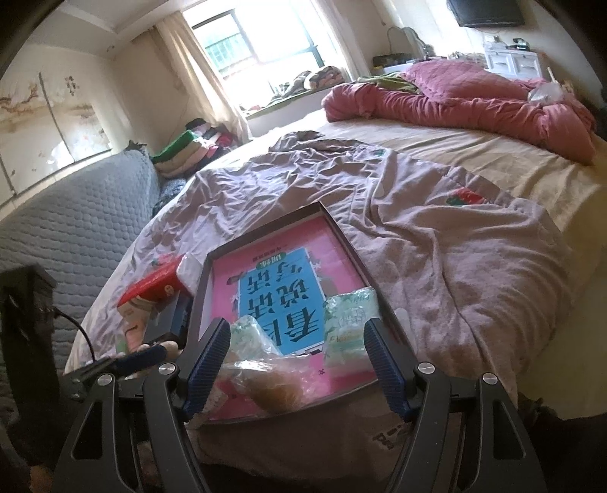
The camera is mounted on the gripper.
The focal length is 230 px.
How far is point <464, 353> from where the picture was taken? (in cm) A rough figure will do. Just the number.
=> 16
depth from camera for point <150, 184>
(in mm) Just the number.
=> 1449
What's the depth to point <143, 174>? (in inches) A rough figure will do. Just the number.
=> 55
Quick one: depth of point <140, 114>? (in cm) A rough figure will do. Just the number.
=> 197
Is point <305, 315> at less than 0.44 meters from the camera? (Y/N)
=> Y
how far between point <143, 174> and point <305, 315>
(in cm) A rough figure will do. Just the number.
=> 180
